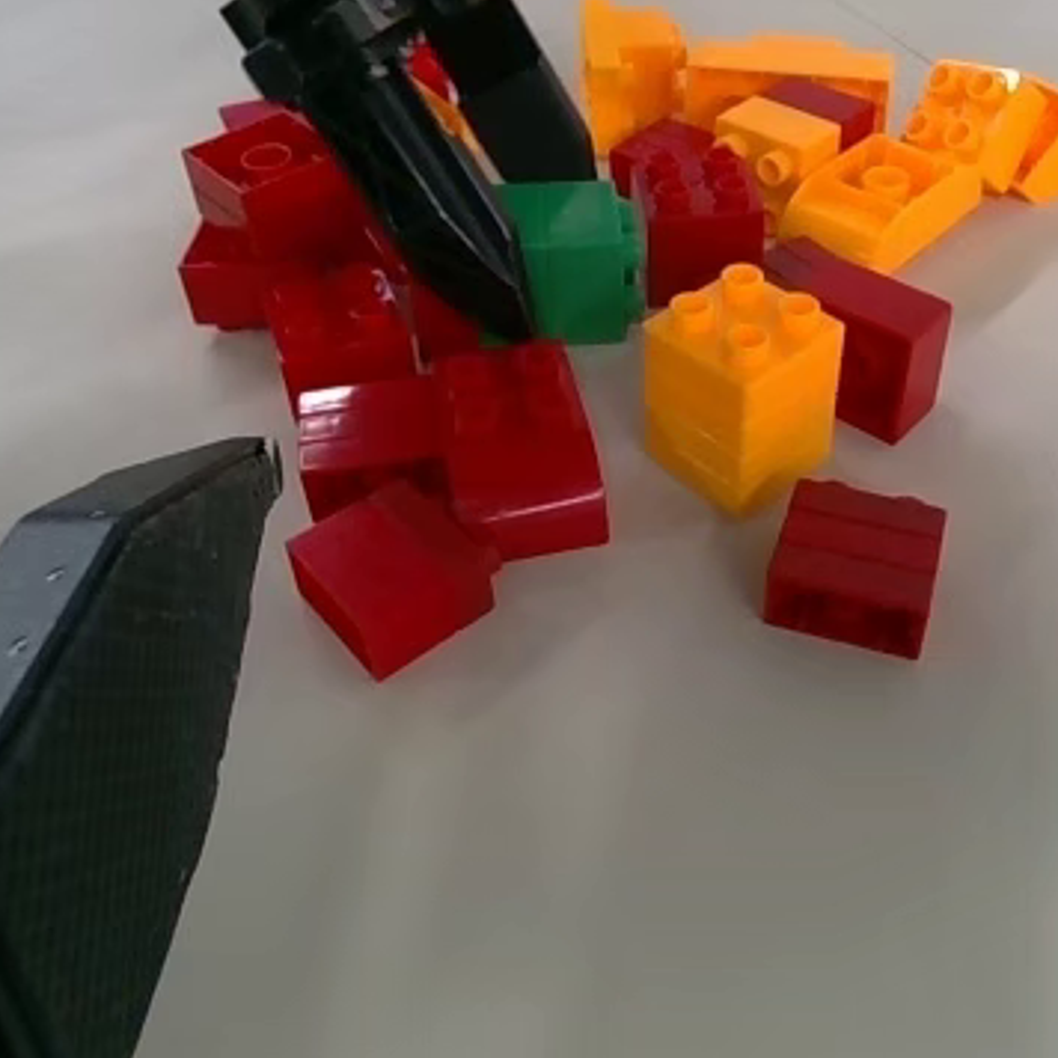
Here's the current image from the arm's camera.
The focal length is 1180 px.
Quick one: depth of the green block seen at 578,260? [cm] 28.1 centimeters
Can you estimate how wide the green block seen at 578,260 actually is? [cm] 2.9 centimeters
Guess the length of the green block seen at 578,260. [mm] 42 millimeters
